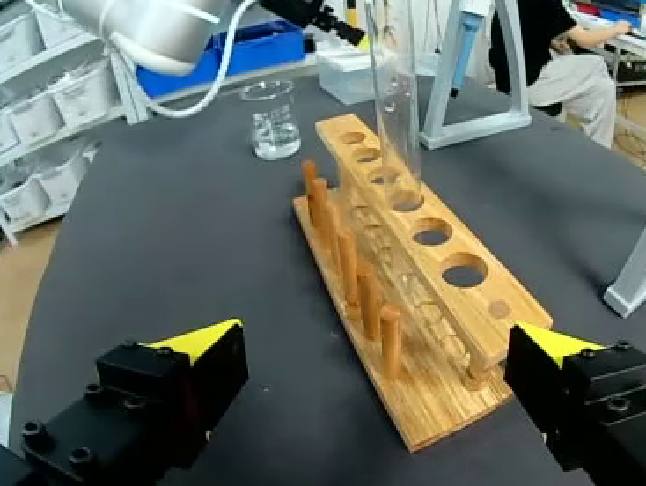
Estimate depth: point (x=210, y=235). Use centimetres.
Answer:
34.9 cm
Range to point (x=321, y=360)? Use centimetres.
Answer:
23.3 cm
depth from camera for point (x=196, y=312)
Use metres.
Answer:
0.278 m
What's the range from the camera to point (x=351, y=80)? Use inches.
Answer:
20.6 in
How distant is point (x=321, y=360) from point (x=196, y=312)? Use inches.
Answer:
4.3 in
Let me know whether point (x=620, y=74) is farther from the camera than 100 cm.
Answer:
yes
